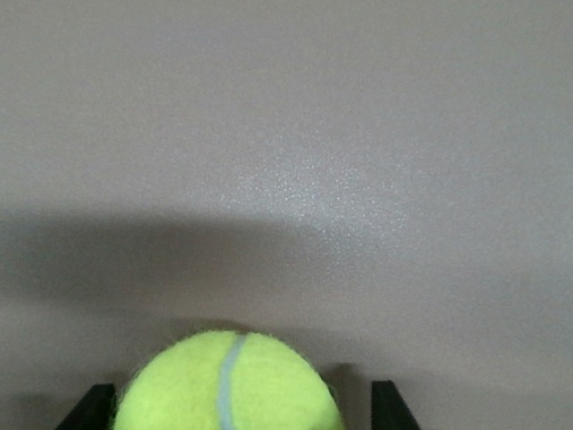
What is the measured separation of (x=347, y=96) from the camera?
0.159 m

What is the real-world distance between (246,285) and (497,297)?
0.092m

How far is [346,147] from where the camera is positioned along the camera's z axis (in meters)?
0.158

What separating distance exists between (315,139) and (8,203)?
10.7cm

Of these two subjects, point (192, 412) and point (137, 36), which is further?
point (137, 36)

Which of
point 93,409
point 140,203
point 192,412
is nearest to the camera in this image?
point 192,412

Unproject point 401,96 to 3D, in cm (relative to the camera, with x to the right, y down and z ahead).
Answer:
(4.1, -4.2, 16.1)

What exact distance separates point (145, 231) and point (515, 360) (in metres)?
0.143

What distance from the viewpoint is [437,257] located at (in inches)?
6.28

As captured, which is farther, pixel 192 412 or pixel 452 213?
pixel 452 213

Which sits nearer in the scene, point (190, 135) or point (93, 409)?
point (93, 409)

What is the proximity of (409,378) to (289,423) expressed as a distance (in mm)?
66

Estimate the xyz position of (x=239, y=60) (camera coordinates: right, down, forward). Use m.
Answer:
(-0.017, -0.054, 0.155)

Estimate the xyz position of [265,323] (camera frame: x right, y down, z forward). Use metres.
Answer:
(-0.008, 0.038, 0.152)

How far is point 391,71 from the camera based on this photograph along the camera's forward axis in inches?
6.33

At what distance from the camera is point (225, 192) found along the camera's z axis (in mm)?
152

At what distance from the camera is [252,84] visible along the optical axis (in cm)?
15.5

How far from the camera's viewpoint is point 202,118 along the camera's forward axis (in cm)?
15.3

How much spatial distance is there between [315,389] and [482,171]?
0.100 metres

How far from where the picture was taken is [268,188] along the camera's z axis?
0.154 meters

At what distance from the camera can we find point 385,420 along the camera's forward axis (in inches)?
5.09

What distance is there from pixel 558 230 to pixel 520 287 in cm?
2.6

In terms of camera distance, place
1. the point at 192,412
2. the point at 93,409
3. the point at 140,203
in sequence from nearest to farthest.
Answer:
the point at 192,412, the point at 93,409, the point at 140,203
